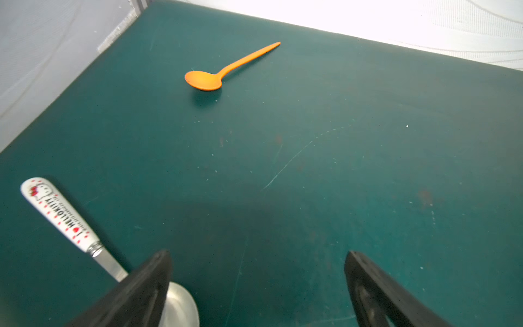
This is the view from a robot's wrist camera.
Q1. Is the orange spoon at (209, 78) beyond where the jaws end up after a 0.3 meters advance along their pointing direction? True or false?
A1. false

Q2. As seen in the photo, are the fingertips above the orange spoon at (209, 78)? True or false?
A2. false

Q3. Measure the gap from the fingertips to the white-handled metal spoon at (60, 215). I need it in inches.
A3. 6 inches

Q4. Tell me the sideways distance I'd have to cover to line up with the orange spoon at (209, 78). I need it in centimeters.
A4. left 6 centimeters

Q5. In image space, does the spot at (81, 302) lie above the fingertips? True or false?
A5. false

